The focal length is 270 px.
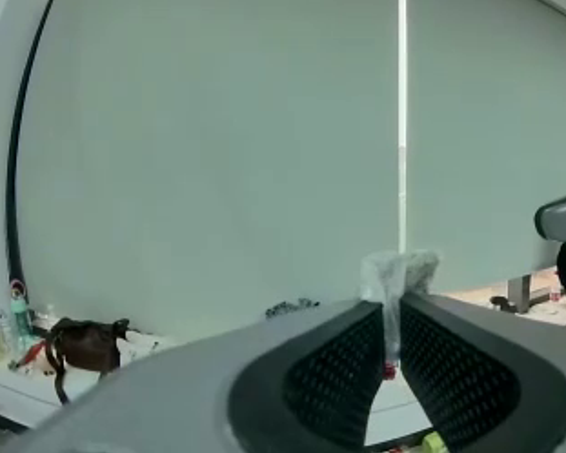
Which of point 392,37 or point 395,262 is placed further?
point 392,37

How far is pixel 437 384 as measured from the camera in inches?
3.26

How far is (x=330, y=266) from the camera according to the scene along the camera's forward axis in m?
1.119

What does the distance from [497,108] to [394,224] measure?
2.861 ft

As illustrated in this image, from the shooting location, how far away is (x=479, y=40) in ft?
3.224

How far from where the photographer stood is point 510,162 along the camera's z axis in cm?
107.7

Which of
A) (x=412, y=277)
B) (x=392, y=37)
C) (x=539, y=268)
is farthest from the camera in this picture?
(x=539, y=268)

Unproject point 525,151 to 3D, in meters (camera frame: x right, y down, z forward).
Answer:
(1.296, -0.364, 1.071)

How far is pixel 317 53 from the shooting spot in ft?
3.312

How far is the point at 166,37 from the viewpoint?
1.011 meters

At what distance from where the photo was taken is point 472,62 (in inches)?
39.42

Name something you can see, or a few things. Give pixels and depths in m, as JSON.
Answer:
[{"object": "tea bag", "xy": [401, 275], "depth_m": 0.104}]

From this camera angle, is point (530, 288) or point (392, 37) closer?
point (392, 37)

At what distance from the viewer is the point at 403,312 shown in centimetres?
10.1

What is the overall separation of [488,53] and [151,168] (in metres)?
1.726

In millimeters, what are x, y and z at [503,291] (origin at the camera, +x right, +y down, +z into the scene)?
(1269, 472, 1326)

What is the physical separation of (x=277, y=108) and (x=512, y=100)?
127.0cm

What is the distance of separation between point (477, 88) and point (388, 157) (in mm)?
655
